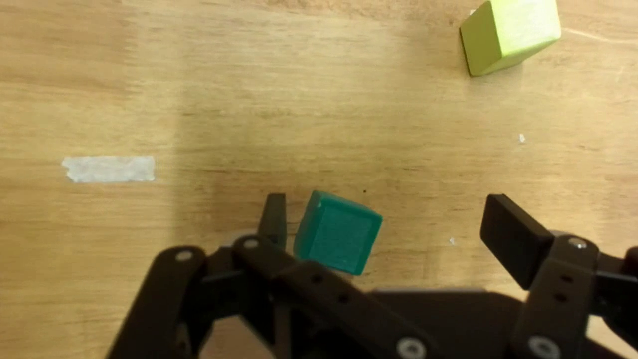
Question: Which is nearest the camera out of the spot at pixel <334, 247> and the spot at pixel <166, 316>? Reply in plain English.
Answer: the spot at pixel <166, 316>

Question: Which is nearest the camera out of the spot at pixel <200, 54> and the spot at pixel <247, 244>? Reply in plain English.
Answer: the spot at pixel <247, 244>

Question: Which is nearest the camera out of the green cubic block @ <341, 234> and the spot at pixel <471, 92>? Reply in plain English.
Answer: the green cubic block @ <341, 234>

Question: Camera-to-spot at pixel <217, 118> range? Report lengths in inches. Reply in plain English.
Answer: Maybe 7.3 in.

